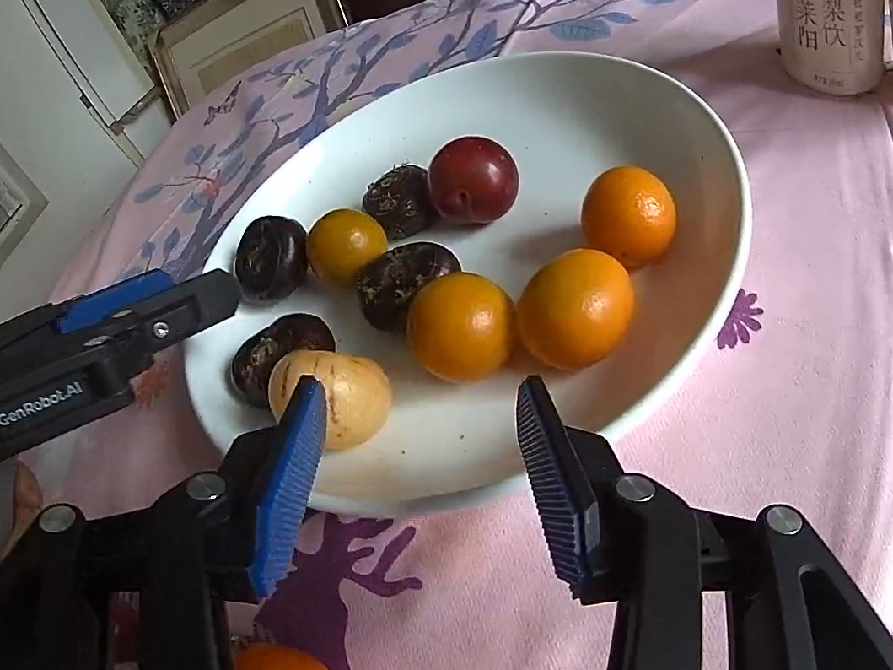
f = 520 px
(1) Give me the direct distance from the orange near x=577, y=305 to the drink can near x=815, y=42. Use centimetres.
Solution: 19.7 centimetres
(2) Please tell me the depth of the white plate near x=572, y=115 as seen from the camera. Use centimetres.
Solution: 26.0 centimetres
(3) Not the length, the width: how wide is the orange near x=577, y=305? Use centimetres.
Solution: 4.0 centimetres
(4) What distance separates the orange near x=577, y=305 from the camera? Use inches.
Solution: 6.0 inches
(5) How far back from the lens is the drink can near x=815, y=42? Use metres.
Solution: 0.189 metres
